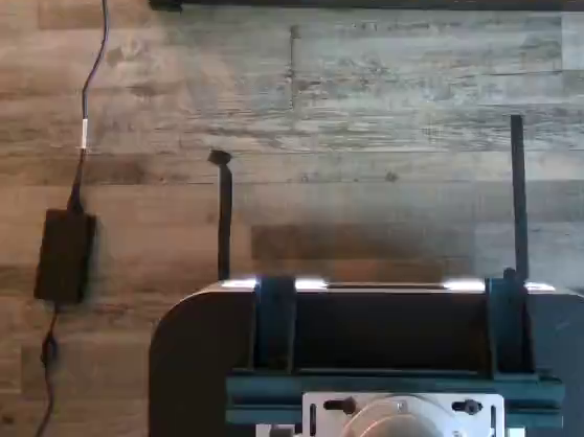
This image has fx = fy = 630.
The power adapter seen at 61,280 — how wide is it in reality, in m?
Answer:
0.073 m
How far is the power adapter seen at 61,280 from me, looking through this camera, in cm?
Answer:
97.9 cm
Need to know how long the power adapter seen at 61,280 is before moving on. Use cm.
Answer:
14.8 cm
